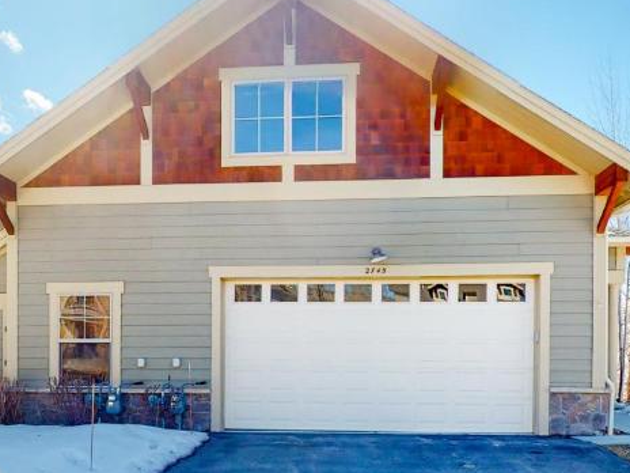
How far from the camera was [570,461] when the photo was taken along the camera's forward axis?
9.02m

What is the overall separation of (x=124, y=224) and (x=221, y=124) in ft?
7.43

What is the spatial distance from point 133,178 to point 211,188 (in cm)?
129

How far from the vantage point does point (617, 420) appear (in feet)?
42.9

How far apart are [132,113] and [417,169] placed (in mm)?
4654

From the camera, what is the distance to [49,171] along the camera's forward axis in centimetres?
1121

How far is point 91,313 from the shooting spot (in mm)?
11076

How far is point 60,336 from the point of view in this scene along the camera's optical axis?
36.1 ft

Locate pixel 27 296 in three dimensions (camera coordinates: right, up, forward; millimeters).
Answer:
(-4737, -987, 11029)

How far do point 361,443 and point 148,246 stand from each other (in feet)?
14.7

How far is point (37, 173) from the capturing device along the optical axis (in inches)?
441

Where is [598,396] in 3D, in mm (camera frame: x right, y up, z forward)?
(4161, -2396, 11003)

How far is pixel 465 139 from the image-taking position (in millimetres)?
11248

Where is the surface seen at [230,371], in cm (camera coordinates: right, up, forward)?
(-137, -215, 1099)

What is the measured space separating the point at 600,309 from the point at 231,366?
5.62 m

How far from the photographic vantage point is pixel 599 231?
437 inches

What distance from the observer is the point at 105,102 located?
11.0 meters

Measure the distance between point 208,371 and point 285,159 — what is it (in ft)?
11.7
